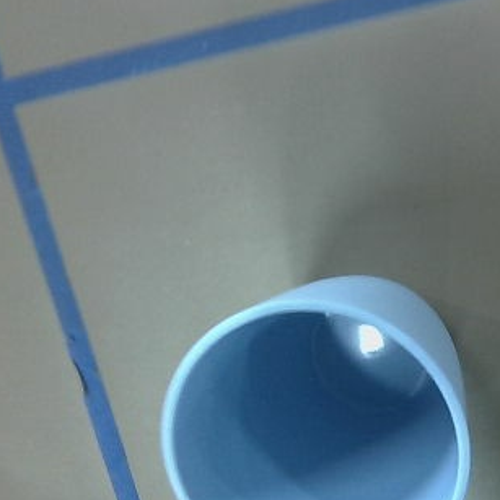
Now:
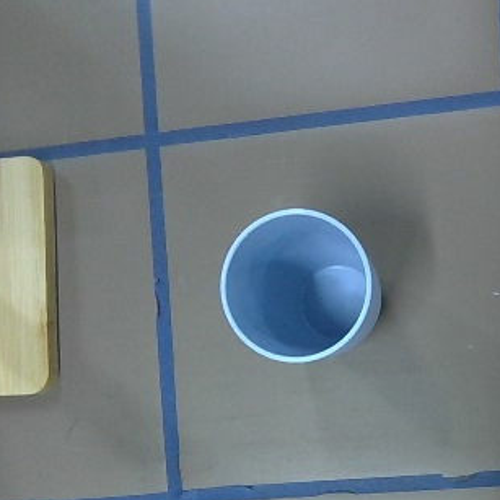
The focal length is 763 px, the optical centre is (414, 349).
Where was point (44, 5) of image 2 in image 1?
out of view
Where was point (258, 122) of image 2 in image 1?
[180, 42]
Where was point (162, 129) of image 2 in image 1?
[9, 73]
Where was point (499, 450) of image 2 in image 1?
out of view
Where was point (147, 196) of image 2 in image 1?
[18, 201]
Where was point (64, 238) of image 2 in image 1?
out of view
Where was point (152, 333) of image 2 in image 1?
[83, 423]
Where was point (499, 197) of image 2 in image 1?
out of view
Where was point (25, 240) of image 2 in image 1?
out of view
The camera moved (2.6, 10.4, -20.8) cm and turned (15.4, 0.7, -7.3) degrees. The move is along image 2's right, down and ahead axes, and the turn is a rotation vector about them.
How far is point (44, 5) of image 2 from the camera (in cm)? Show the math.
In image 1: out of view, so can't triangulate
Estimated depth ≈ 51.0 cm
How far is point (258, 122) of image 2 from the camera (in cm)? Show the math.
In image 1: (180, 42)
Lens distortion: small
With the camera's turn undone = (180, 42) rotated by (-15.4, -0.7, 7.3) degrees = (212, 235)
Shift in y = 235 - 122 = 113 px
Pixels from centre = 235 - 349 = -114 px
Depth = (focal length · move down - pixels from centre · move ahead) / shift = (763 · 10.4 - (-114) · (-20.8)) / 113 = (7935.2 - 2371.2) / 113 = 5564 / 113 = 49.2 cm
